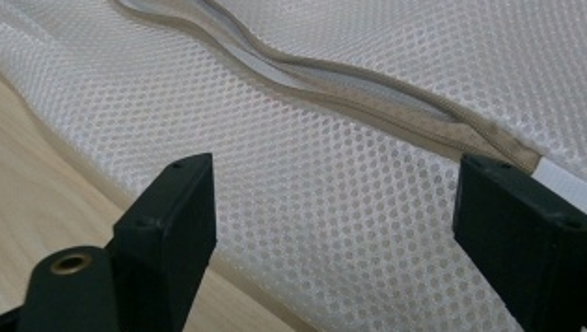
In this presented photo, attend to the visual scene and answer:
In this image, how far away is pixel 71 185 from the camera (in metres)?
0.161

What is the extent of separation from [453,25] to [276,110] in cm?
7.6

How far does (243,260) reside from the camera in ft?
0.440

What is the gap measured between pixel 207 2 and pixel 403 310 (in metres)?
0.156

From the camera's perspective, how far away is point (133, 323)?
0.070 m

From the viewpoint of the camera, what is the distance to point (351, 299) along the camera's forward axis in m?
0.124

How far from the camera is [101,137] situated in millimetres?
165

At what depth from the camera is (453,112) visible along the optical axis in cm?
13.4

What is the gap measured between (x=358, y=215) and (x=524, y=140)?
0.190 feet

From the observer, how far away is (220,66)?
0.180 m

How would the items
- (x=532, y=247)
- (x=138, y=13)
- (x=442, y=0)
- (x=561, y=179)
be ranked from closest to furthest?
1. (x=532, y=247)
2. (x=561, y=179)
3. (x=442, y=0)
4. (x=138, y=13)

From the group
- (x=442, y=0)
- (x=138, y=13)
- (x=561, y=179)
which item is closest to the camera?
(x=561, y=179)

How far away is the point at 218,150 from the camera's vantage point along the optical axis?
15.8 centimetres

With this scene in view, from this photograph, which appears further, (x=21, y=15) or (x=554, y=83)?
(x=21, y=15)

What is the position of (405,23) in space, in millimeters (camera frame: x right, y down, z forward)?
(45, -58, 161)

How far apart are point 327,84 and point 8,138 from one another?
141 millimetres

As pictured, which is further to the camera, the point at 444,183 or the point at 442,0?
the point at 442,0

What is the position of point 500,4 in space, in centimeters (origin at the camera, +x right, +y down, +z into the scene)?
(8.2, -6.4, 15.6)

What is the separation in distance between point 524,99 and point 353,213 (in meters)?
0.069

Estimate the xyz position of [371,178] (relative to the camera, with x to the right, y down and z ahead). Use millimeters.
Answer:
(27, 4, 141)

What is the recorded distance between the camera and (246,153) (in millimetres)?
155

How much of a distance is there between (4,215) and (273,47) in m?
0.127

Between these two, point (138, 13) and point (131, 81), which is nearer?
point (131, 81)
